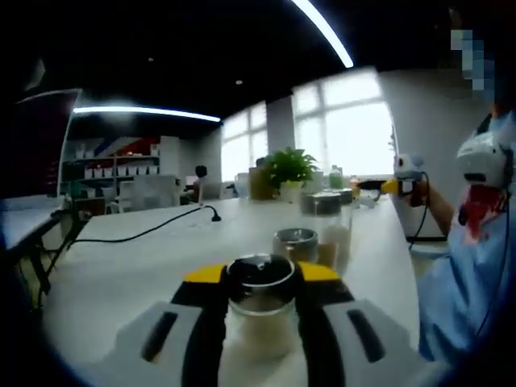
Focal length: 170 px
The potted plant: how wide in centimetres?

around 30.3 cm

